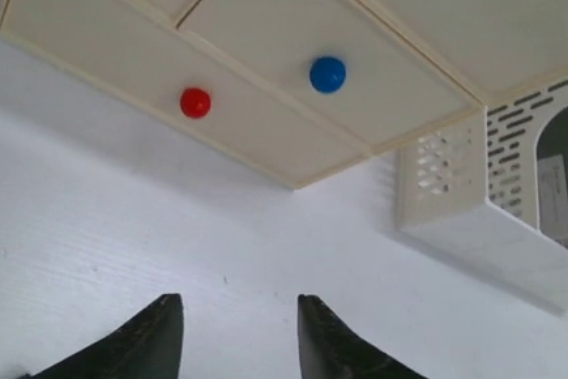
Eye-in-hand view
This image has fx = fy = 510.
(1) Suppose the red knob at (195, 101) slid a tiny bit right within the picture. Would its on-screen distance from the blue knob at (328, 75) grow?
Solution: No
(2) If the robot finishes with the blue knob at (328, 75) and moves on to the red knob at (195, 101), is its sideways motion in the image to the right or left?
Solution: Left
(3) Compared with the blue knob at (328, 75), is the drawer at (270, 18) the object that calls for a wider grip from the robot hand?
Solution: Yes
